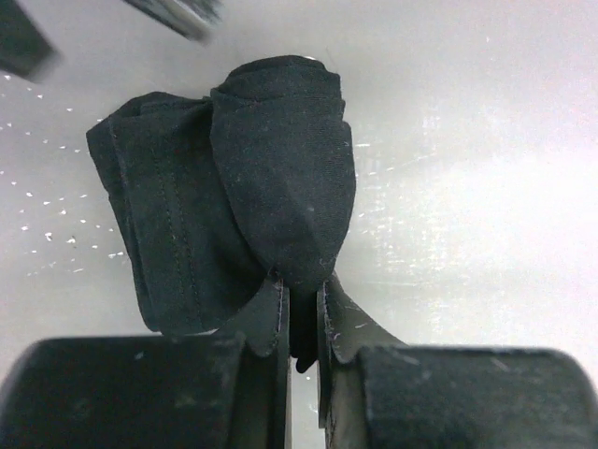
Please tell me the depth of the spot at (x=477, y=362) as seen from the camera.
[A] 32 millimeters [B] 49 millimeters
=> [A] 32 millimeters
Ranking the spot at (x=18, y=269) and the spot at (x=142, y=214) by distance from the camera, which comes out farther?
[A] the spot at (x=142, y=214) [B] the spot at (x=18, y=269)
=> [B] the spot at (x=18, y=269)
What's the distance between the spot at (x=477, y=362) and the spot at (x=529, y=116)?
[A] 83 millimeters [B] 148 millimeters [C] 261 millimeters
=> [B] 148 millimeters
